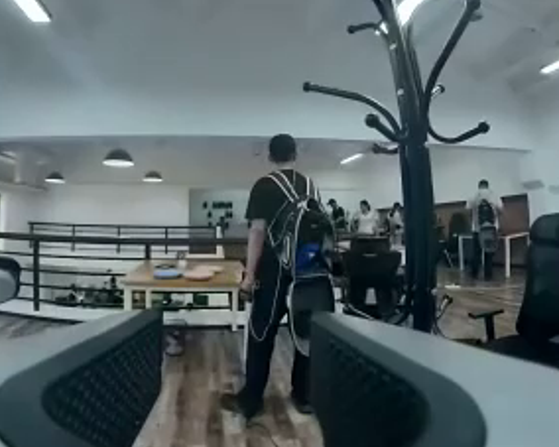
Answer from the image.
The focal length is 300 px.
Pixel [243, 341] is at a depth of 2.86 m.
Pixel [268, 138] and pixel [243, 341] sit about 2.14 m from each other.
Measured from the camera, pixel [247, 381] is 1.76 m away.
